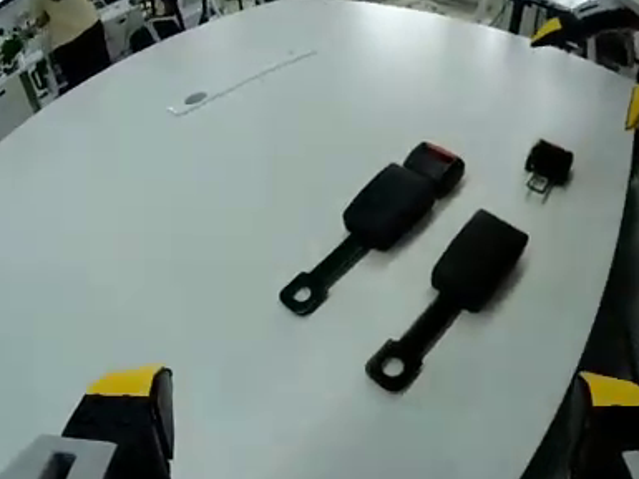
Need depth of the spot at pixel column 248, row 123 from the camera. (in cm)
42 centimeters.
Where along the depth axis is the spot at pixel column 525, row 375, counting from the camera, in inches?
8 inches.
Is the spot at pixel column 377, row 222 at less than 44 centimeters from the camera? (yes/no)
Yes.
